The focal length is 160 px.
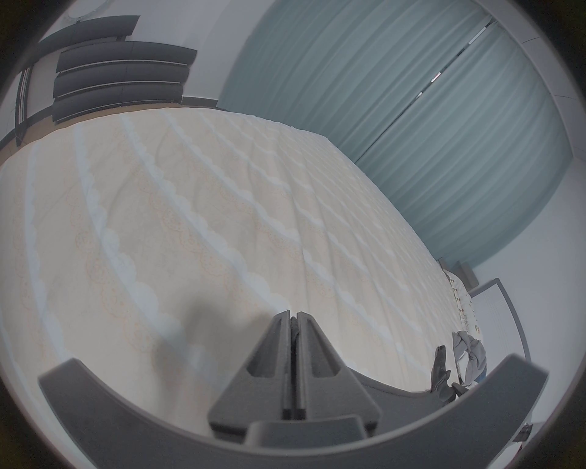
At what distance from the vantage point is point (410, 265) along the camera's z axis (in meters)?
0.441

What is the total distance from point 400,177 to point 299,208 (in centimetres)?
132.3

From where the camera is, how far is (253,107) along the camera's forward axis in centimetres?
137.3

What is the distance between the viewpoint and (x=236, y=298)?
4.75 inches

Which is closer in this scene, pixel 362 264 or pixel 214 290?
pixel 214 290

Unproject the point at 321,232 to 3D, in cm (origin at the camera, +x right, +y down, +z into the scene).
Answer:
(4.5, -0.3, 24.3)

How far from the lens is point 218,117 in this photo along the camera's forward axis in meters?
0.295

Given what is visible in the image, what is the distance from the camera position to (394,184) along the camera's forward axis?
3.856 feet

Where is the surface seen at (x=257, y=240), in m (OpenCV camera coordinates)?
(-0.037, 0.006, 0.168)

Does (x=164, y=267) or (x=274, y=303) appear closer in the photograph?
(x=164, y=267)

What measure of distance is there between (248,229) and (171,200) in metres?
0.088

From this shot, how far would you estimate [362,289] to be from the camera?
22.1 cm

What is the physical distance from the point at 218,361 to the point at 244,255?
93 millimetres

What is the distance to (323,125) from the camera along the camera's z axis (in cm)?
119.7

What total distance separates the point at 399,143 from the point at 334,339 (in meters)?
1.443

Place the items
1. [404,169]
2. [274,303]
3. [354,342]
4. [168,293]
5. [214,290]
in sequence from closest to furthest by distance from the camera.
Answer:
1. [168,293]
2. [214,290]
3. [274,303]
4. [354,342]
5. [404,169]

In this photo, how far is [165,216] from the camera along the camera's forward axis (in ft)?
0.406

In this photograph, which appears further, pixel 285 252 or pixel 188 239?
pixel 285 252

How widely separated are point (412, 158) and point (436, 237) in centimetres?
79.9

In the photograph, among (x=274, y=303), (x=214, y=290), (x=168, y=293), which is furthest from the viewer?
(x=274, y=303)

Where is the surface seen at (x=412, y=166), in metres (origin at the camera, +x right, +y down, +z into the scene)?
(0.978, -0.556, 1.038)

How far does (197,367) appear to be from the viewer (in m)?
0.075

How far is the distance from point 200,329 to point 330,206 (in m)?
0.296
